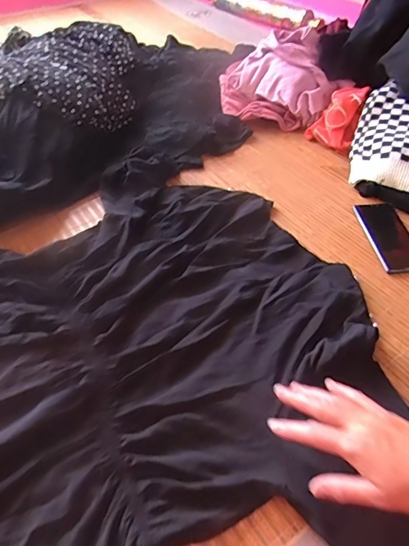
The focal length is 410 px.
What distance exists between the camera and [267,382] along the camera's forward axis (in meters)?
0.487

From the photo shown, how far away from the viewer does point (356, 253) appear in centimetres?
65.8

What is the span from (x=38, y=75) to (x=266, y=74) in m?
0.496

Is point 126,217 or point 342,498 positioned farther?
point 126,217

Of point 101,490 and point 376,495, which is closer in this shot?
point 376,495

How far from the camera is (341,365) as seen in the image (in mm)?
494

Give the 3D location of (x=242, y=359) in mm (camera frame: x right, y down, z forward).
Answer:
(48, 108, 511)

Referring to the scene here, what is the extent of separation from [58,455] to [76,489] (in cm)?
4.1

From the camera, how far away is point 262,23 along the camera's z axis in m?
1.373

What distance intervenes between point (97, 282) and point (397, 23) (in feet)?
2.536

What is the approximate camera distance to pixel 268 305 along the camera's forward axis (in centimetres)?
57.8

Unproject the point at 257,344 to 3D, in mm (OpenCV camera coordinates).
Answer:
(70, 94, 535)

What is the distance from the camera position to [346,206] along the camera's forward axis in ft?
2.414

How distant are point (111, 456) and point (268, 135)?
2.445ft

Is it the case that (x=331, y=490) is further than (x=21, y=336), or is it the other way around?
(x=21, y=336)

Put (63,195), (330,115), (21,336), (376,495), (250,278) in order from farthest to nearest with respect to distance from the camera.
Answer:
(330,115), (63,195), (250,278), (21,336), (376,495)

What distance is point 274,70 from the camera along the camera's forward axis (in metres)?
0.928

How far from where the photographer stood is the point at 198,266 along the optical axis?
2.048 feet

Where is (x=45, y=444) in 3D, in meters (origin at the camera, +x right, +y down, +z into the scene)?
(-0.169, 0.182, 0.431)

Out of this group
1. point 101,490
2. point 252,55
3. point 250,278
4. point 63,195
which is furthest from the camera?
point 252,55

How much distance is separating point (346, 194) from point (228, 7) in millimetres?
1106

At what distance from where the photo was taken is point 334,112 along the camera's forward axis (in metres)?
0.859

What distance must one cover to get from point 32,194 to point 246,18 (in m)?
1.114
